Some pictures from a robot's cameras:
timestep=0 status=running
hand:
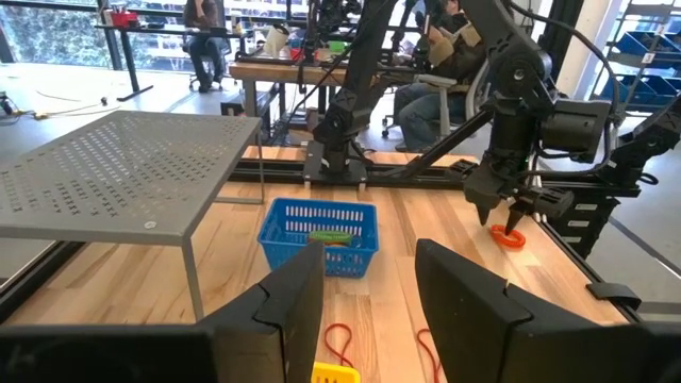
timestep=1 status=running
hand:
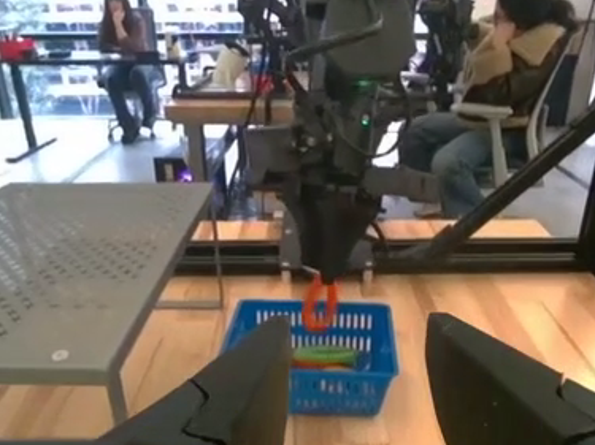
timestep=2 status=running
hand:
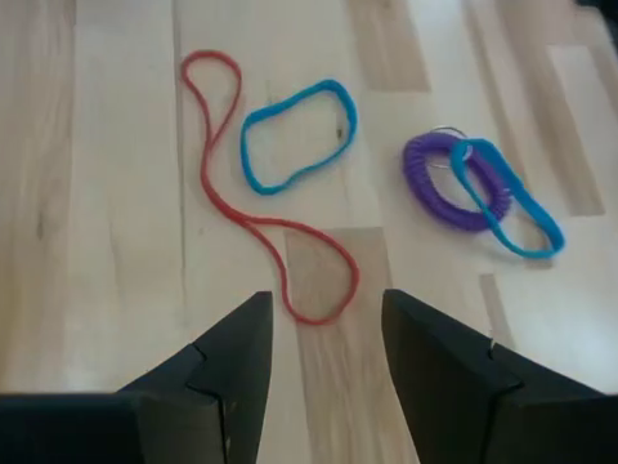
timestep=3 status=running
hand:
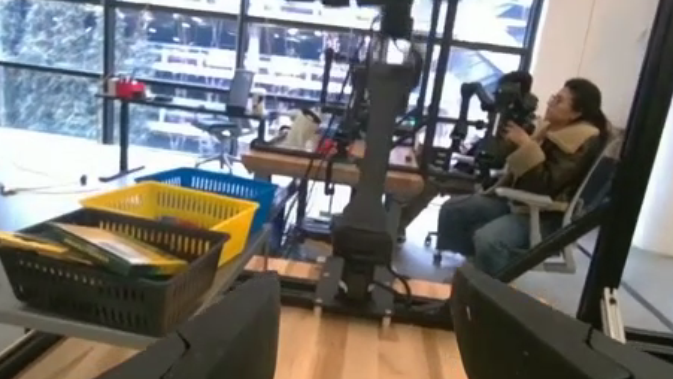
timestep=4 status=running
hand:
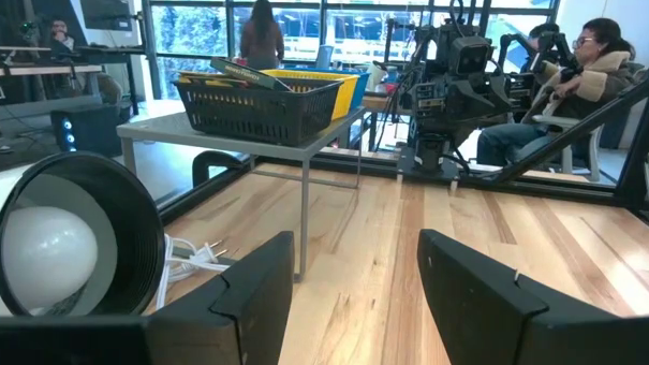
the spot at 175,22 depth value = 181.1 in
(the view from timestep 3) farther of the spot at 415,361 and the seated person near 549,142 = The seated person near 549,142
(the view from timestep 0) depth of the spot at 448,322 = 3.2 in
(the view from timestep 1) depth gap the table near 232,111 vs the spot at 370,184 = 60.1 in
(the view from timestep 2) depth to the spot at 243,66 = 8.1 in
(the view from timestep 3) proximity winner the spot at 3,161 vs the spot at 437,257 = The spot at 437,257
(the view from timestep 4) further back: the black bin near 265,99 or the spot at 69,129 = The spot at 69,129
